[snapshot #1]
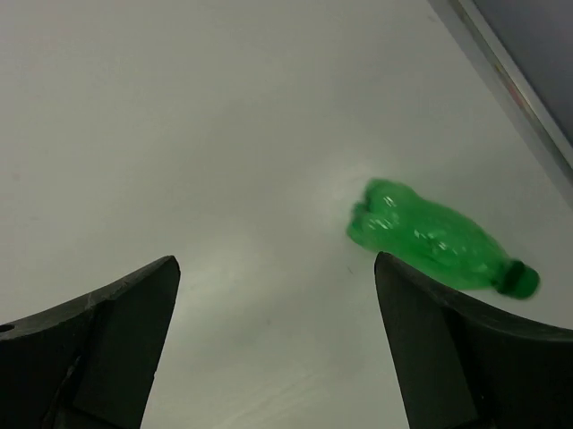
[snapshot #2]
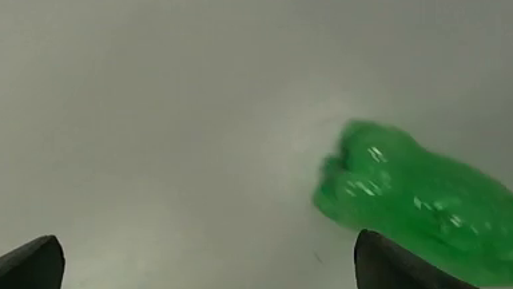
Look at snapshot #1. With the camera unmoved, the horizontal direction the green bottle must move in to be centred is left.
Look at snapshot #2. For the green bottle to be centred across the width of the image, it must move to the left.
